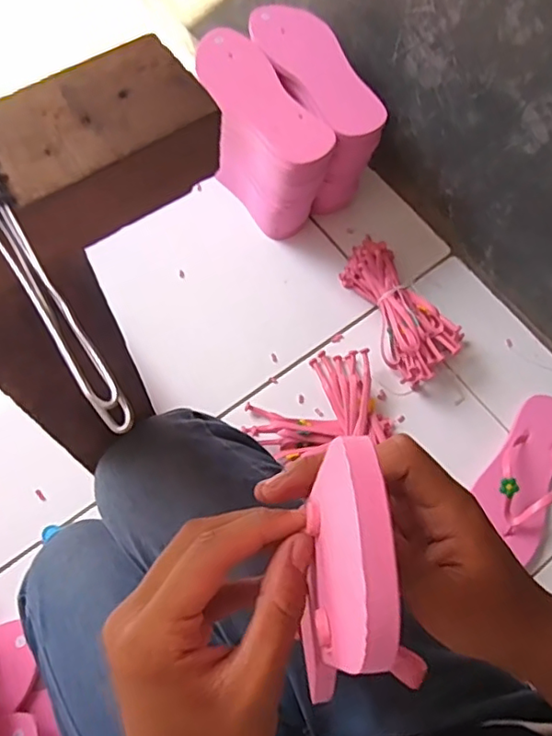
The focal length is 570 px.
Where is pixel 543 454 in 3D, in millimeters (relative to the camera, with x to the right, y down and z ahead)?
(342, 111, 735)

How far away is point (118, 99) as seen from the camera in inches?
9.18

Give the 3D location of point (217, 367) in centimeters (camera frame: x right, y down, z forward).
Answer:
(-8.1, -0.1, 79.1)

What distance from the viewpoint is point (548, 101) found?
60.8cm

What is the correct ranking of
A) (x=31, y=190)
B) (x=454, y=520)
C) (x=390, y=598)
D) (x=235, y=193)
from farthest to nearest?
(x=235, y=193) → (x=454, y=520) → (x=31, y=190) → (x=390, y=598)

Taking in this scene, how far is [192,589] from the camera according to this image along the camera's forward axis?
8.89 inches

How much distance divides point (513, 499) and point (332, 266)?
15.89 inches

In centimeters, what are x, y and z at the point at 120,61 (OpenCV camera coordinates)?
(-6.5, -12.9, 24.1)

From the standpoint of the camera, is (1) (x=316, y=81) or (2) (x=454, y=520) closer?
(2) (x=454, y=520)

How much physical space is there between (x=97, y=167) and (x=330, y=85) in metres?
0.600

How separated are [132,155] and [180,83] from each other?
0.040 metres

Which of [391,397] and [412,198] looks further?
[412,198]

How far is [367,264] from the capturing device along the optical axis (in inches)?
31.22

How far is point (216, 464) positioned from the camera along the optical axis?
1.358 ft

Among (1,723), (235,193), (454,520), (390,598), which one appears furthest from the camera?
(235,193)

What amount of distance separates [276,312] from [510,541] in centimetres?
42.7

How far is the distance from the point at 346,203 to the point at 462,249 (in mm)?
187

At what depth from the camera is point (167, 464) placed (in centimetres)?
40.1

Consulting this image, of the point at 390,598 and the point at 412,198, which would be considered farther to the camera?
the point at 412,198

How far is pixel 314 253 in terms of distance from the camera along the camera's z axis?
0.869 m

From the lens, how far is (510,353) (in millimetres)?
808

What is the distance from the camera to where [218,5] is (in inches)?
37.02

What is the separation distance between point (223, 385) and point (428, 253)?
371mm
